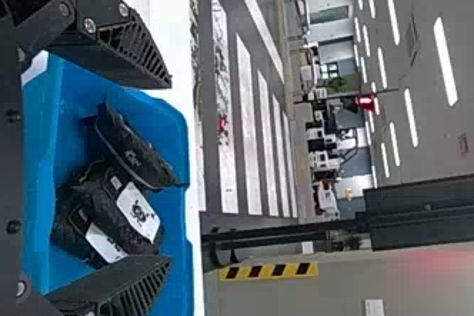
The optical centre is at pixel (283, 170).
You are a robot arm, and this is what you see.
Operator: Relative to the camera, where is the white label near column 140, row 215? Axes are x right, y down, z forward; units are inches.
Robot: (-6.8, 2.1, 14.7)
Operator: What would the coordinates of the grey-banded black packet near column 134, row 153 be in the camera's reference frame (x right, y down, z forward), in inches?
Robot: (-7.0, -0.8, 14.5)
